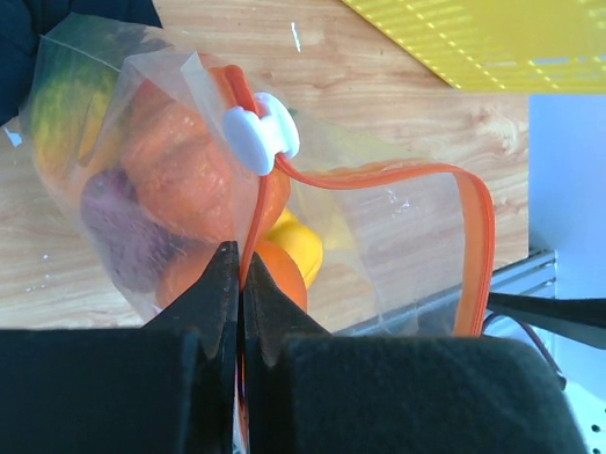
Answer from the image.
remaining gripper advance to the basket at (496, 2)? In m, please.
0.245 m
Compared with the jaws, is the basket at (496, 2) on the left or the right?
right
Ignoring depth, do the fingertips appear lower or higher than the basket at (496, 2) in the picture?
lower
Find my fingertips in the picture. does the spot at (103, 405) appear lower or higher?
lower
